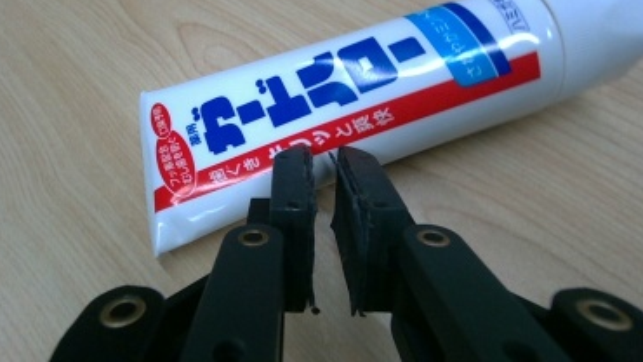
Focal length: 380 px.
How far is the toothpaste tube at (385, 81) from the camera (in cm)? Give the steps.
Physical size: about 4.0 cm
Endpoints: (366, 30), (413, 152)
Size in the image = sqrt((413 - 366)^2 + (152 - 30)^2) = 131 px
Depth = focal length * physical size / size in the image = 380 * 4.0 / 131 = 11.6 cm
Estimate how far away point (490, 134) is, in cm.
12.7
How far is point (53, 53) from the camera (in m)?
0.17
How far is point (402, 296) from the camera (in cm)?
7.1
